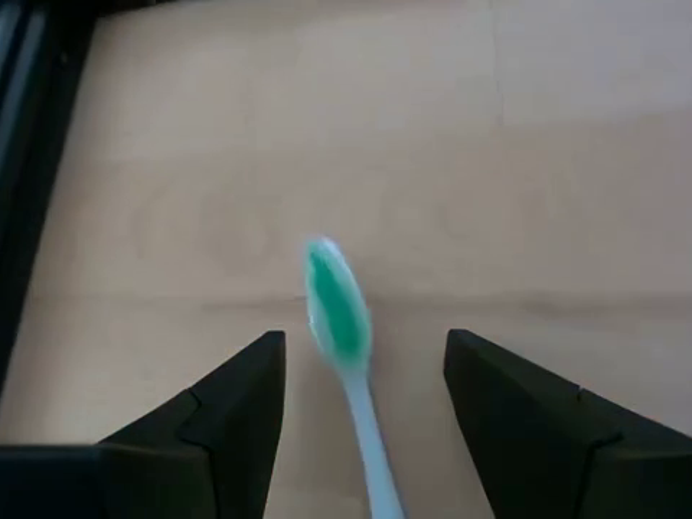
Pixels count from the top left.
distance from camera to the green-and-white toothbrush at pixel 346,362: 10 cm
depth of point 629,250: 10 cm
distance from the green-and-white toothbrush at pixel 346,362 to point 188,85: 10 cm
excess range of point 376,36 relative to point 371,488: 3 cm
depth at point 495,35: 12 cm
